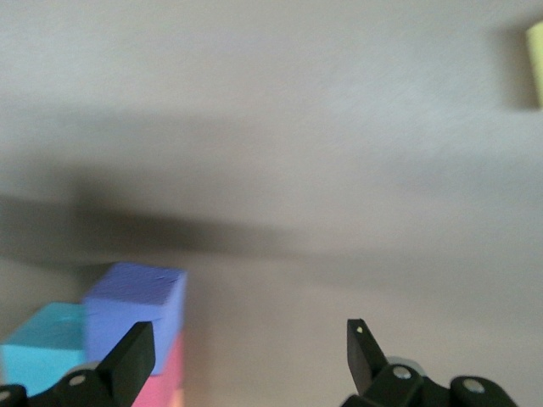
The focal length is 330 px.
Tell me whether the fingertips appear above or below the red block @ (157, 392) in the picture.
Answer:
above
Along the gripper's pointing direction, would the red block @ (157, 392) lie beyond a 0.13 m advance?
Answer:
no
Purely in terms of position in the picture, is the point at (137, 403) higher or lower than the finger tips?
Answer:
lower
